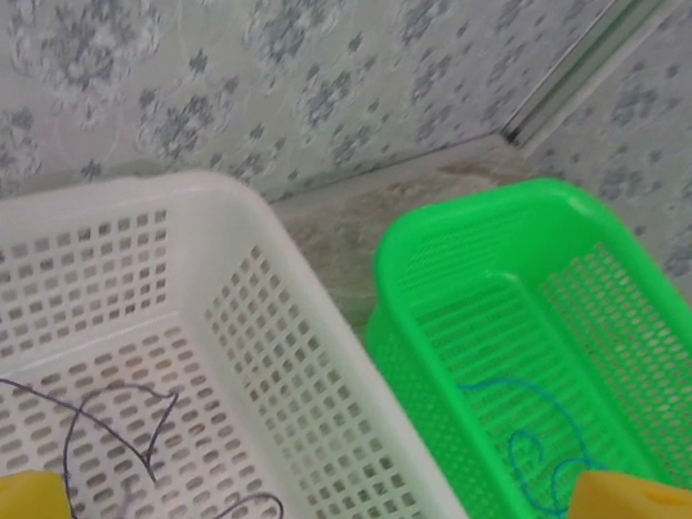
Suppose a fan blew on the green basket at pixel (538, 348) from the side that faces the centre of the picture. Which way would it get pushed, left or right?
right

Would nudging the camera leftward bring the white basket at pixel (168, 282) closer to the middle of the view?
yes

